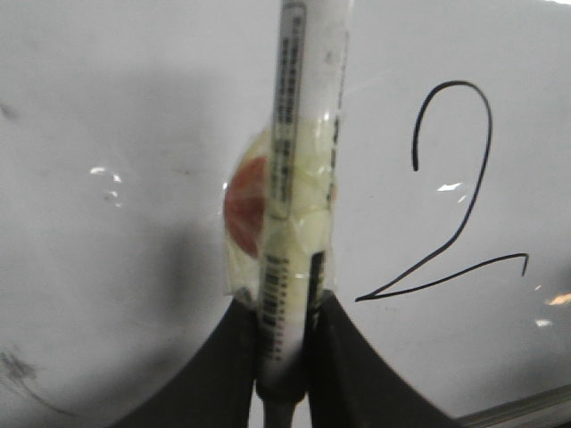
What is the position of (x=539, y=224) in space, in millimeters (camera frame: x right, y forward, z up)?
(127, 222, -14)

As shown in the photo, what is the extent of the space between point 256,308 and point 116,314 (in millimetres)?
59

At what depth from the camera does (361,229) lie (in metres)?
0.173

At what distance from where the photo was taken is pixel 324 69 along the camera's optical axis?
0.079 meters

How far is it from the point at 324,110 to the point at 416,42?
11.5cm

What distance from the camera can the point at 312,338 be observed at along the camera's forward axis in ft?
0.316

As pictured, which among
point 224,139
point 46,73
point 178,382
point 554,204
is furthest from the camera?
point 554,204

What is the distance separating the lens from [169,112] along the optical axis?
136 mm

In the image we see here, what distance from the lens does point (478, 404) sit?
217 millimetres

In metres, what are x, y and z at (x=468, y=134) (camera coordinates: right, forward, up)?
(0.080, 0.194, 0.027)

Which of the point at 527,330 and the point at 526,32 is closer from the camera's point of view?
the point at 526,32

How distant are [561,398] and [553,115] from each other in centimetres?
15.6

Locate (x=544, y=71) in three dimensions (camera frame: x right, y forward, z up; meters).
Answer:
(0.123, 0.211, 0.059)

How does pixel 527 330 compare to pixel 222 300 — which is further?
pixel 527 330

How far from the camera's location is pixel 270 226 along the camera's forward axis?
8.7cm

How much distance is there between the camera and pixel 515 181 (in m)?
0.211

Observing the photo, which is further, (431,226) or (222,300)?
(431,226)

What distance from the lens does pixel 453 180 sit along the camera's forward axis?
0.632 feet

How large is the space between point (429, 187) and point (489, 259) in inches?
2.08

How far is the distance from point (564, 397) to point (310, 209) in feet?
0.813

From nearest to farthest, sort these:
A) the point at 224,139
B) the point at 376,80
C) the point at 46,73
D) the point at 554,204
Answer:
1. the point at 46,73
2. the point at 224,139
3. the point at 376,80
4. the point at 554,204

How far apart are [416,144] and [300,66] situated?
0.114 meters

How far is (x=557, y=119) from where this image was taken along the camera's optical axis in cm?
21.9
